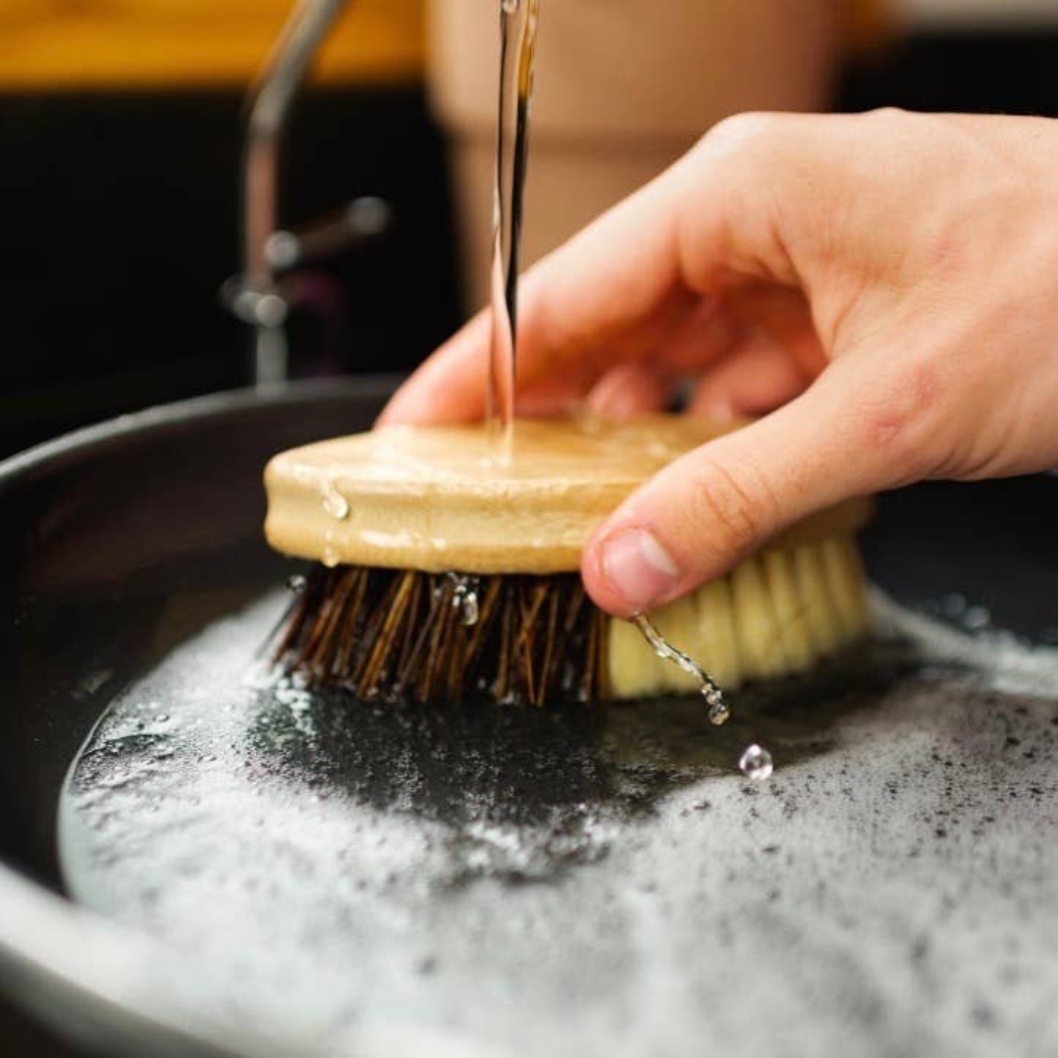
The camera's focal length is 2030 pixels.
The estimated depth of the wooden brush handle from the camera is 38 cm.
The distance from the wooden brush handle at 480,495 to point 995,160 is 11 cm.
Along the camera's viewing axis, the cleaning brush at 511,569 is 39 cm out.
